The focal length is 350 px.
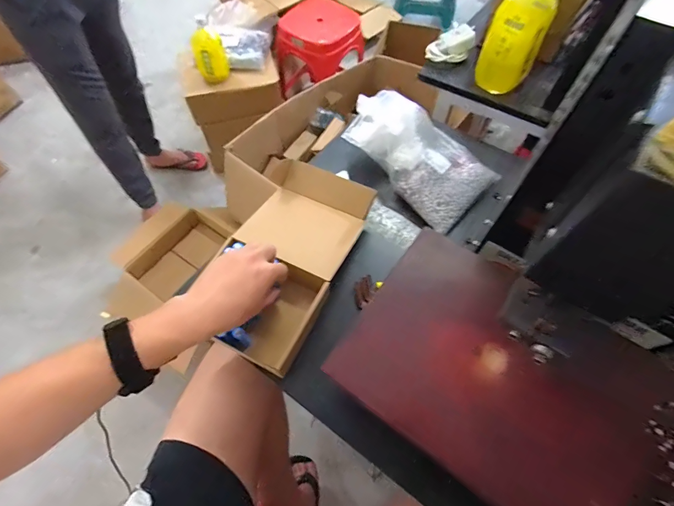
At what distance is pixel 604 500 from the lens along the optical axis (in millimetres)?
406

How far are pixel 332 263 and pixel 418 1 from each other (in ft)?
7.807

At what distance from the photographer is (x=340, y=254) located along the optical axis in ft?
1.696

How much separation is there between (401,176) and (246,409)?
47.8cm

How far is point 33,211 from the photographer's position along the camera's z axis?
1.431 m

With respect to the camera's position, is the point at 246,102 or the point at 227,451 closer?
the point at 227,451

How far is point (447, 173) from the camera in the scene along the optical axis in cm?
57.3

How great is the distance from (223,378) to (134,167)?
1.040 metres

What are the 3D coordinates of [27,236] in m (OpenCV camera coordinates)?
(-1.267, -0.069, 1.419)

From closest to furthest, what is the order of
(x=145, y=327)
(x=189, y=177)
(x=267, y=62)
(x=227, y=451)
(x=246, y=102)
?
(x=145, y=327) < (x=227, y=451) < (x=267, y=62) < (x=246, y=102) < (x=189, y=177)

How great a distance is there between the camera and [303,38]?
4.770ft

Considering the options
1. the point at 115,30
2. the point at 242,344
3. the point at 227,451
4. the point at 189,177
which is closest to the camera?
the point at 242,344

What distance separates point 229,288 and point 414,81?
3.858 ft

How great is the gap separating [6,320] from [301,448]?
1.102m

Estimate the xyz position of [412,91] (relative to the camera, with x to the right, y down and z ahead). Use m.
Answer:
(0.281, -0.597, 1.283)

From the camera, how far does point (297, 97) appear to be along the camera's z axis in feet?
3.914

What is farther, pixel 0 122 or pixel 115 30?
pixel 0 122

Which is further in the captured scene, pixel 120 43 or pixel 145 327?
pixel 120 43

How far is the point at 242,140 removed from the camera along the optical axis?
1148 mm

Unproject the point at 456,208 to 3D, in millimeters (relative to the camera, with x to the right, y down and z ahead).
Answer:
(195, -73, 566)

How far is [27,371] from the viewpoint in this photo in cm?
29.2

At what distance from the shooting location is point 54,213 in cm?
145.8

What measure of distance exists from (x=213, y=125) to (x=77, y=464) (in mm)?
1257
